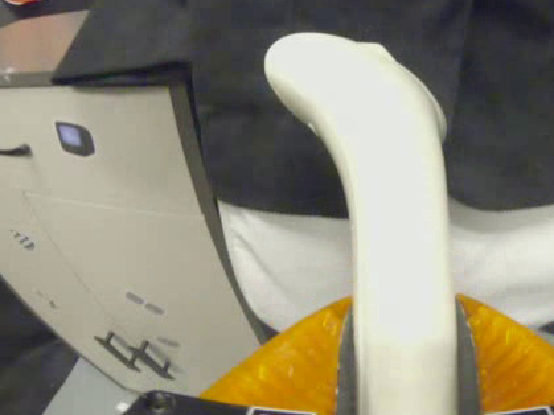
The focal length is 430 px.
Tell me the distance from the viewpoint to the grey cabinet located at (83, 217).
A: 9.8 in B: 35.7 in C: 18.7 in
C

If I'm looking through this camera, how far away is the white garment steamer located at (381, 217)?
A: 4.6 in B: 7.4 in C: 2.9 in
A

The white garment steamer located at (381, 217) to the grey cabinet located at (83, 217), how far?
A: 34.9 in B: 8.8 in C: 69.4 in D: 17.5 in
D

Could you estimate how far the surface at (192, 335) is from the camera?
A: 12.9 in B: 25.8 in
B

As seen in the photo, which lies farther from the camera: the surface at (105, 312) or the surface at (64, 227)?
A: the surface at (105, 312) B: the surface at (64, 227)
A

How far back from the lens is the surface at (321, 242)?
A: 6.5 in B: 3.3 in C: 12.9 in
C

